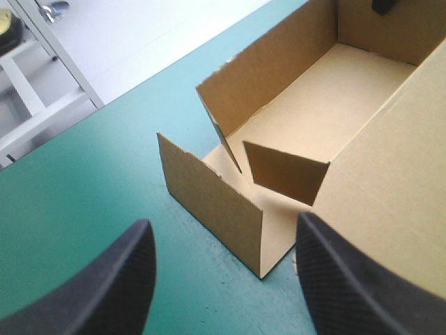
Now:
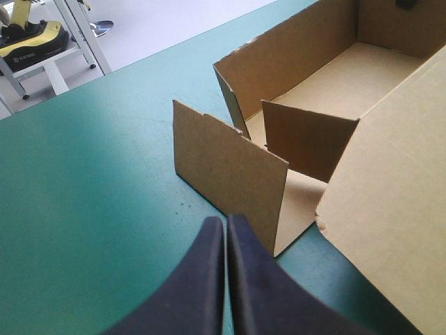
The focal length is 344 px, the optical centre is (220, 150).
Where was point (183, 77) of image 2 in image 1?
[176, 121]
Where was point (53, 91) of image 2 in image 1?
[16, 93]
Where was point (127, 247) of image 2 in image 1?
out of view
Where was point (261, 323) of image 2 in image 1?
on the gripper
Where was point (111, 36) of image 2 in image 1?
[69, 21]
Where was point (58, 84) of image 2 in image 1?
[21, 84]
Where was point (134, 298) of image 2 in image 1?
out of view
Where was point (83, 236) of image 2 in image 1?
out of view
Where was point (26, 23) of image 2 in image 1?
out of view
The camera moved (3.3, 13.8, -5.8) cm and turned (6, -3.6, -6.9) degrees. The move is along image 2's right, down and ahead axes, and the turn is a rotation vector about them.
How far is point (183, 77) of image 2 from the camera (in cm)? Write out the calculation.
Same point in image 1: (176, 121)
Lens distortion: small
With the camera's turn undone = (176, 121) rotated by (-6, 3.6, 6.9) degrees = (200, 153)
Parallax in y = 153 − 77 = 76 px
Pixels from centre = 153 − 150 = 3 px
Depth = (focal length × move down − pixels from centre × move ahead) / parallax = (344 × 13.8 − 3 × (-5.8)) / 76 = (4747.2 − (-17.4)) / 76 = 4764.6 / 76 = 62.7 cm
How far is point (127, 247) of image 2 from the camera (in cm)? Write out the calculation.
Same point in image 1: out of view, so can't triangulate
Estimated depth ≈ 37.1 cm
